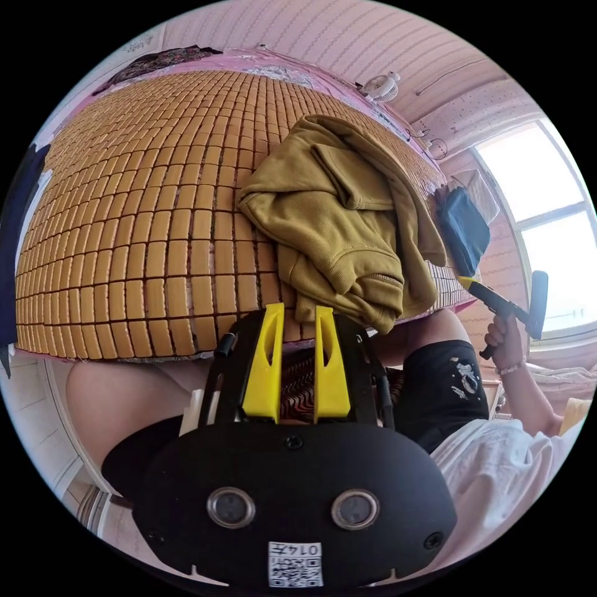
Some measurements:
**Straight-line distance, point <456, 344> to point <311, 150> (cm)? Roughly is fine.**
49

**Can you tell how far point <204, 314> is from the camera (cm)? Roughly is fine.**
17

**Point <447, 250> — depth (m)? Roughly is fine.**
0.49

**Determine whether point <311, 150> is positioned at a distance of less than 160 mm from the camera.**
No.

